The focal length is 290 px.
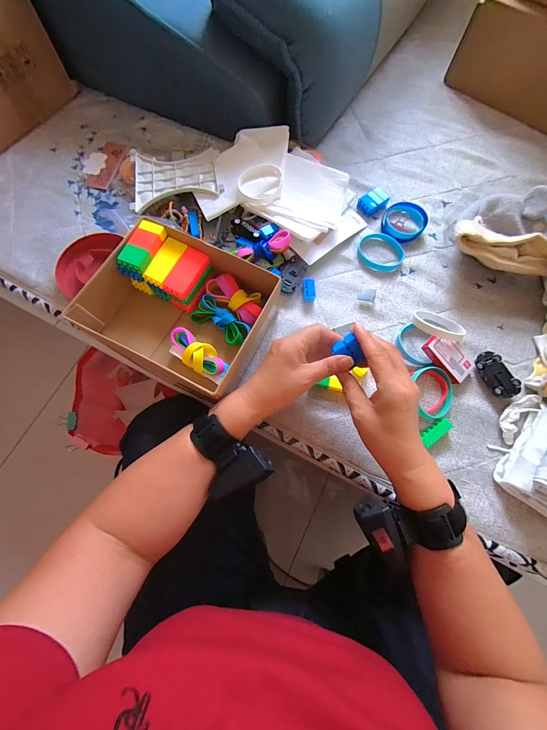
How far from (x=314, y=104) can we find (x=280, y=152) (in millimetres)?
92

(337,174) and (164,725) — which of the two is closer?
(164,725)

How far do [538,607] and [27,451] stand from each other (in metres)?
1.54

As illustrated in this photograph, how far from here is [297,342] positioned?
31.1cm

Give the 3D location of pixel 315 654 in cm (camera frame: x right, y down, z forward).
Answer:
(3.5, 24.0, 23.9)

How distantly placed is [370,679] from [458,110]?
2.858ft

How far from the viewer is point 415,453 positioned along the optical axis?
0.899 ft

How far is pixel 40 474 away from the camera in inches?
34.94

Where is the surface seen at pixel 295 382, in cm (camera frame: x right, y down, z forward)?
(2.4, 1.9, 30.9)

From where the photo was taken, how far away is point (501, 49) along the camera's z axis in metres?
0.52

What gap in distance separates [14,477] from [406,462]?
1.05 meters

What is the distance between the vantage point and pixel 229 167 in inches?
18.05

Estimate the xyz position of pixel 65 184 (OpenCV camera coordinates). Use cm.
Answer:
(-36.3, -31.5, 50.3)

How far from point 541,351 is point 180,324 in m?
0.51

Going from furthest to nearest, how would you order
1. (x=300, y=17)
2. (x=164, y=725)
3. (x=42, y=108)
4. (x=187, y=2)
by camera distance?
(x=42, y=108)
(x=187, y=2)
(x=300, y=17)
(x=164, y=725)

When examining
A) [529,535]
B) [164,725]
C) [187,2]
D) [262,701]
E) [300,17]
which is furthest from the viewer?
[187,2]

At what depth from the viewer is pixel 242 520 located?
1.360 ft

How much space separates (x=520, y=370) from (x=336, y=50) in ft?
1.73

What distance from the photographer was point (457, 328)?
0.41m

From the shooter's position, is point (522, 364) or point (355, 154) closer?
point (522, 364)

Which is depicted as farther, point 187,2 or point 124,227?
point 187,2

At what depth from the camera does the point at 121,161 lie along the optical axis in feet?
1.67

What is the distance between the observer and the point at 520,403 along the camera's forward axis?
376 mm
